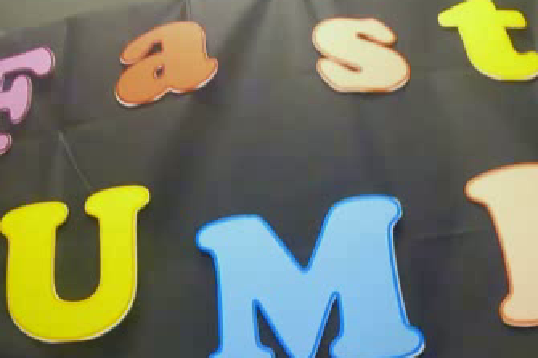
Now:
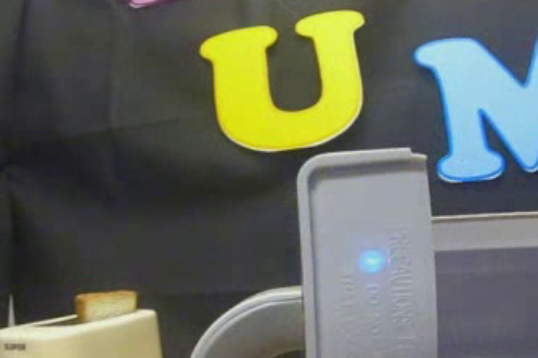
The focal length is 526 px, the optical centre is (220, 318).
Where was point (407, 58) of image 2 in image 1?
[190, 239]
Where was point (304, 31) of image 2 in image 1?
[92, 209]
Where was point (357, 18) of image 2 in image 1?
[143, 195]
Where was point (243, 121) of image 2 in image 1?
[27, 308]
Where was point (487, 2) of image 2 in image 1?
[286, 163]
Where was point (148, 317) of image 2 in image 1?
out of view
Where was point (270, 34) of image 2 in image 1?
[62, 211]
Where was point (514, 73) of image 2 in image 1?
[297, 254]
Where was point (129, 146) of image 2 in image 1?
out of view
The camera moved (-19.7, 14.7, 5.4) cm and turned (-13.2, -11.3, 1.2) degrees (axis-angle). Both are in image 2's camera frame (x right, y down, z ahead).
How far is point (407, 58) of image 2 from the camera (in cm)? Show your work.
Match in image 1: (190, 239)
Lens distortion: too large to triangulate
Depth ≈ 70.1 cm
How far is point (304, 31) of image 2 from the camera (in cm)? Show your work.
Match in image 1: (92, 209)
Lens distortion: too large to triangulate
Depth ≈ 76.4 cm
